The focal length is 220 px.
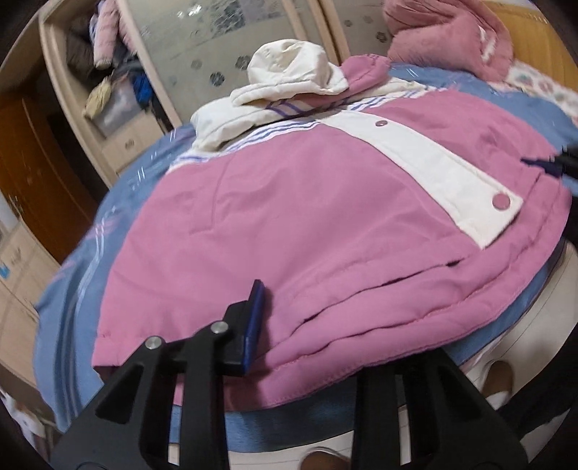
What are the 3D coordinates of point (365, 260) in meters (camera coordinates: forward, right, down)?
(0.109, 0.039, 0.016)

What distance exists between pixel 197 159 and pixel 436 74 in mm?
795

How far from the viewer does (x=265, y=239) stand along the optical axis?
5.27 inches

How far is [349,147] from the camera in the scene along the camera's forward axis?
0.193 meters

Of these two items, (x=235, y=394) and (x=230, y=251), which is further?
(x=230, y=251)

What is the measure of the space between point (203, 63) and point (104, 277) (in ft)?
3.647

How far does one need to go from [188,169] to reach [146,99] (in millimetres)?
1055

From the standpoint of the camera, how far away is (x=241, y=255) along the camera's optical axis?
0.428 ft

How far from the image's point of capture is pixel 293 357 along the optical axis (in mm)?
79

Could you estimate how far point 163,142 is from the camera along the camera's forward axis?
63.9 centimetres

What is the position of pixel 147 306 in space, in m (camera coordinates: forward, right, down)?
(0.106, -0.083, 0.045)

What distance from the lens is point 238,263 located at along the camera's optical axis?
127 millimetres

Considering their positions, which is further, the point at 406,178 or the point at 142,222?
the point at 142,222

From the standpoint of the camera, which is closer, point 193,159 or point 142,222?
point 142,222

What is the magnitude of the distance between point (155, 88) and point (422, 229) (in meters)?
1.263

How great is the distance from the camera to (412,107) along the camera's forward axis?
0.797ft

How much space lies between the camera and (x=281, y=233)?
133 millimetres

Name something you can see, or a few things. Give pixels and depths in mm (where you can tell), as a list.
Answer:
- blue bed [108,224]: 281 mm
- large pink padded jacket [289,203]: 149 mm
- cream hood [289,72]
- cream snap placket [444,174]: 142 mm
